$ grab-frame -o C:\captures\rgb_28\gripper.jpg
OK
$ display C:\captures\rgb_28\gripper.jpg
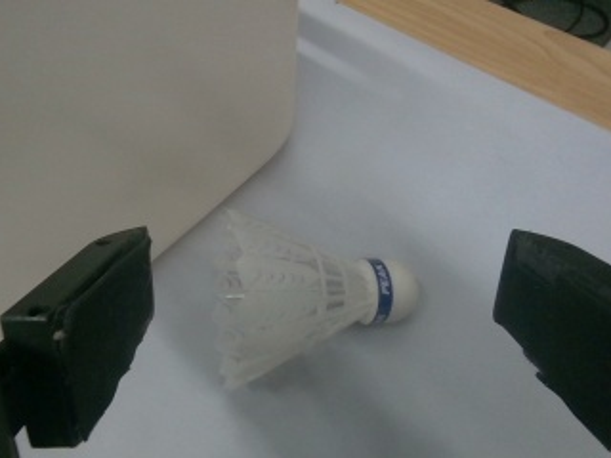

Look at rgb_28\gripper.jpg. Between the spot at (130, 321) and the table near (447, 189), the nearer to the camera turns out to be the spot at (130, 321).
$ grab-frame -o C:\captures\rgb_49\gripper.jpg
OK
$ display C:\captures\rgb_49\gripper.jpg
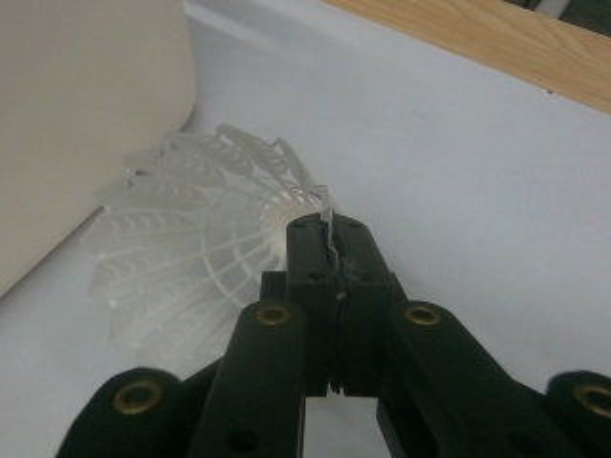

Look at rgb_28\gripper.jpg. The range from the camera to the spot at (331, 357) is 17.0 cm.
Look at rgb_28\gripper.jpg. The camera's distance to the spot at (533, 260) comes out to 8.2 cm.
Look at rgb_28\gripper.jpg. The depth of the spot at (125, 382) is 16.3 cm.
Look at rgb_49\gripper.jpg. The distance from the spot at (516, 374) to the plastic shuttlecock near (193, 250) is 12.7 cm.
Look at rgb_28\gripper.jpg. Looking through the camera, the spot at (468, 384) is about 16.7 cm away.
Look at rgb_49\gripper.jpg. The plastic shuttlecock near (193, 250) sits 15.2 cm from the camera.
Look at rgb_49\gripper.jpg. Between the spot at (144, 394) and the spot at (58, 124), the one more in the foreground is the spot at (144, 394).
